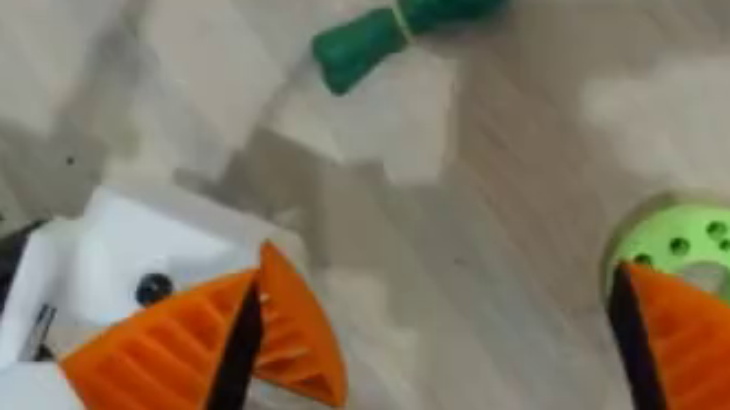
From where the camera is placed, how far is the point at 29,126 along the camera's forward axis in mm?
426

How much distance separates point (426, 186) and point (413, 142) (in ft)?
0.076

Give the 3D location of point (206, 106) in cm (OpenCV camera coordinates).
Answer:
(-7.9, -4.9, 41.4)

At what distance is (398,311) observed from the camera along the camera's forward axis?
0.425 meters

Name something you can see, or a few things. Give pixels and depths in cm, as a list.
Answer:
- vegetable (413, 18): 37.3 cm

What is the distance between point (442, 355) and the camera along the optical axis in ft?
1.401

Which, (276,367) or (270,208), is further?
(270,208)

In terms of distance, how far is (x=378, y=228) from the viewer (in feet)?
1.368

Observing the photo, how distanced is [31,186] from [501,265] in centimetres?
24.8

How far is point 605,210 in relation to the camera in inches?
15.85

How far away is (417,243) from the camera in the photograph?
0.416 meters

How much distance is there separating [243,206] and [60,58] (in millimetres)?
115

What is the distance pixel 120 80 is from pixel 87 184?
2.25 inches

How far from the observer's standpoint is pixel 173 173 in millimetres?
423

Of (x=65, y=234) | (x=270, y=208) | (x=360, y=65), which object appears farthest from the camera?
(x=270, y=208)

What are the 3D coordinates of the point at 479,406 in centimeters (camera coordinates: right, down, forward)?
(6.2, 11.0, 43.0)

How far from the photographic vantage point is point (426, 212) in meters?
0.413

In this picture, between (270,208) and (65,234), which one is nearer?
(65,234)
